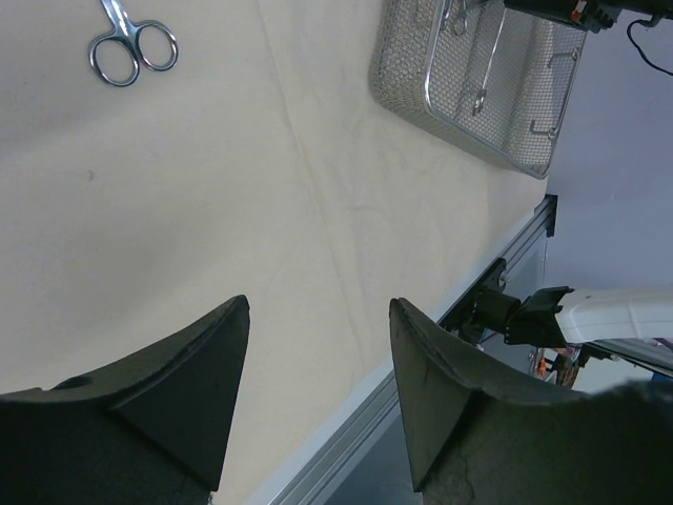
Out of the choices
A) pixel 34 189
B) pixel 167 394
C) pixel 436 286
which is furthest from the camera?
pixel 436 286

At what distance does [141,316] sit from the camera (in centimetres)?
28.2

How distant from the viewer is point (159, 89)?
254mm

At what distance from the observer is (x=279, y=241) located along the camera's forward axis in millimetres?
352

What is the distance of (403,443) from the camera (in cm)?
62.2

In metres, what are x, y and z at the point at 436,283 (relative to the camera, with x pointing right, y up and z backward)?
(0.140, -0.036, -0.564)

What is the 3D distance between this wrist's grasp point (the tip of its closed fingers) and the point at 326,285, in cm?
25.8

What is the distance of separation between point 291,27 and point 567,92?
44.2 cm

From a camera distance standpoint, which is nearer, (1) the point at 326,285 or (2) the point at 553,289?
(1) the point at 326,285

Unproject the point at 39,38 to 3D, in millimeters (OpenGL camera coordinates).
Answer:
(-150, 112, -209)

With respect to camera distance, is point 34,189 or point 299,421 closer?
point 34,189

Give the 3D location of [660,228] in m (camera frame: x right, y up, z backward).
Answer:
(0.567, 0.049, -0.709)

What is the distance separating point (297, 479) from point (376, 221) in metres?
0.297

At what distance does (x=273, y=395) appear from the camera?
1.289ft

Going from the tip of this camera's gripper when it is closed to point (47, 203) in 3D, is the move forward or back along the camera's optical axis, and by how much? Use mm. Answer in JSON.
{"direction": "forward", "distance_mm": 79}

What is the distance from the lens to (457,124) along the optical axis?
1.272ft

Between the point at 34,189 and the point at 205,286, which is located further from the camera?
the point at 205,286

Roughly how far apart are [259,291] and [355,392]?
0.699 ft

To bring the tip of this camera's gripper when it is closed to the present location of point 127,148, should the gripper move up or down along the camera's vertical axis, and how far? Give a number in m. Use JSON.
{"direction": "up", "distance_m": 0.083}

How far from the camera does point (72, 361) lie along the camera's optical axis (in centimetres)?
25.7

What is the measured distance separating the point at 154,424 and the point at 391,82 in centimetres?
35.3

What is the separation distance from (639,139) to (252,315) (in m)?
0.685

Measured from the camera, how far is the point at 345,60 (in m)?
0.355

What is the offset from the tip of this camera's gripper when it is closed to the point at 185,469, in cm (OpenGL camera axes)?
(-2.7, -2.9, 6.1)

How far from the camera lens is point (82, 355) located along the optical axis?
26.0 cm

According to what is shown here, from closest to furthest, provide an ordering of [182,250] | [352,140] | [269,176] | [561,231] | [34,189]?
[34,189]
[182,250]
[269,176]
[352,140]
[561,231]

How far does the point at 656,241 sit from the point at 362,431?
24.59 inches
